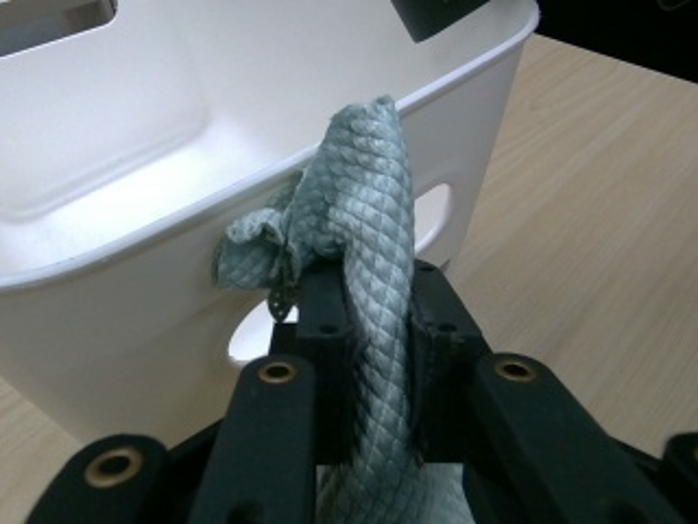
| the spot at <129, 123> distance from the grey-green scaly cloth at <358, 208> | 28.3 cm |
| nearest to cam (the spot at <456, 287>|the spot at <465, 466>) | the spot at <465, 466> |
| the spot at <265, 210> depth estimate | 8.9 cm |
| dist the spot at <382, 396> to the spot at <317, 153> | 4.6 cm |
| camera-to-grey-green scaly cloth at <358, 208> distance | 8.9 cm |
| the spot at <129, 123> camera distance | 31.3 cm |
| less depth (the spot at <317, 153> vs the spot at <572, 239>) | the spot at <317, 153> |
